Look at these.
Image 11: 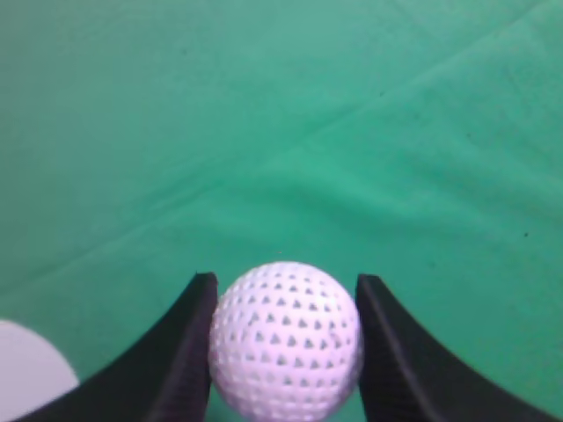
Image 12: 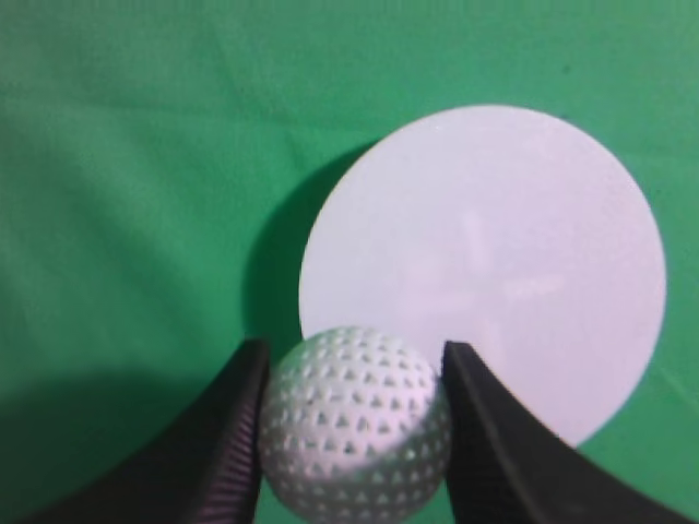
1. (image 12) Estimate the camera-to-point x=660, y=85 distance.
18.2 centimeters.
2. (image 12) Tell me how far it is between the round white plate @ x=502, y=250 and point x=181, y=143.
12.0 centimeters.
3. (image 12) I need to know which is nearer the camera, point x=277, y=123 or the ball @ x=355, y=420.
The ball @ x=355, y=420.
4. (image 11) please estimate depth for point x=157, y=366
7.4 centimeters.
